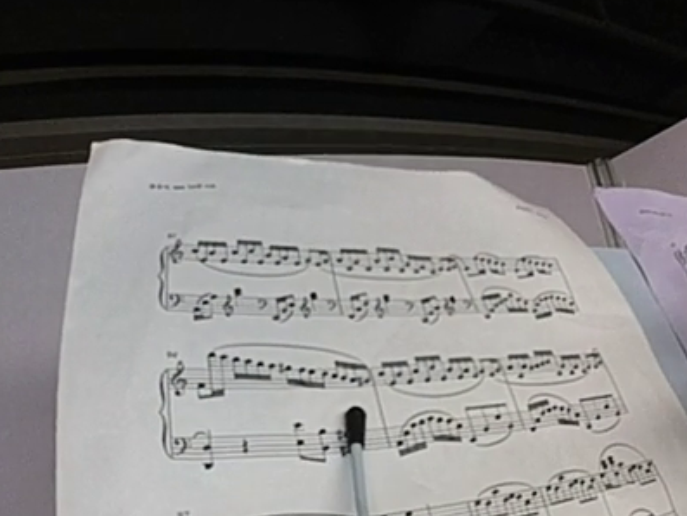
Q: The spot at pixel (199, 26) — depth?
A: 2.227 meters
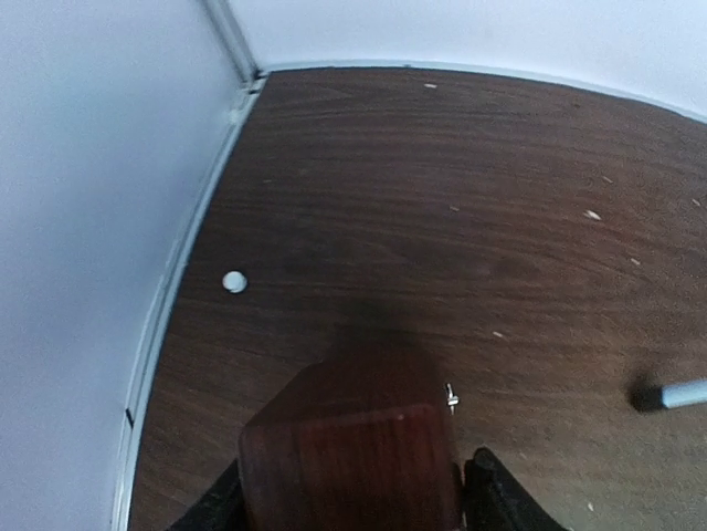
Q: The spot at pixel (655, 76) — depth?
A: 0.305 meters
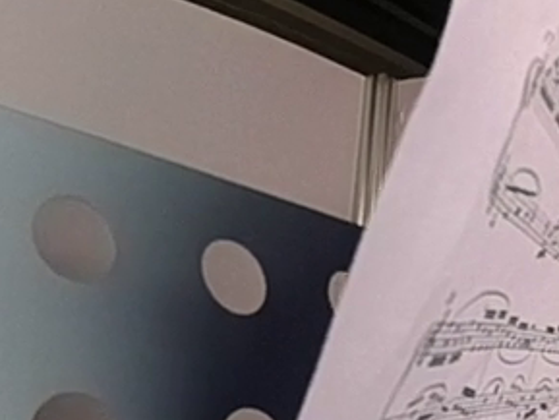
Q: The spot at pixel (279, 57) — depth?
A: 0.721 meters
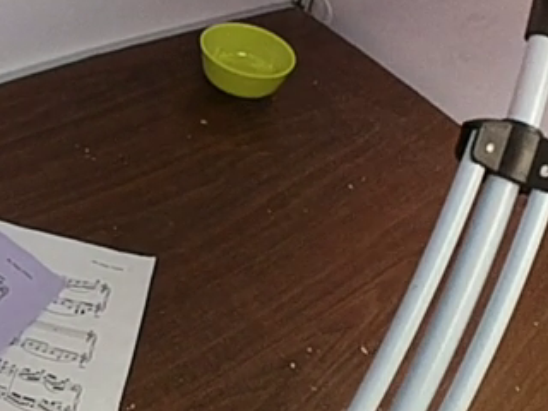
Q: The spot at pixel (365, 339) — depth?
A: 0.483 meters
